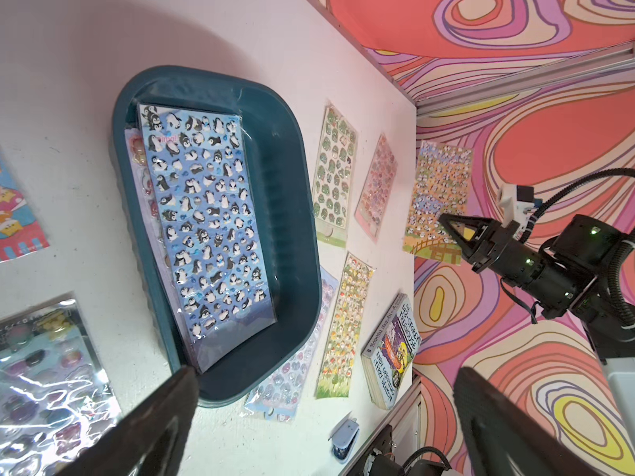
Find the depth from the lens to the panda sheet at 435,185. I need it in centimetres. Approximately 45.7 centimetres.
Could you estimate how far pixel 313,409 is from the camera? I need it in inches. Approximately 16.0 inches.
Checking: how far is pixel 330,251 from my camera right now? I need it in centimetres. Approximately 42.5 centimetres.
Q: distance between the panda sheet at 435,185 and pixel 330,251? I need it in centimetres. Approximately 21.6 centimetres.
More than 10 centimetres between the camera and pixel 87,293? Yes.
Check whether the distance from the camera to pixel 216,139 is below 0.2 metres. No.
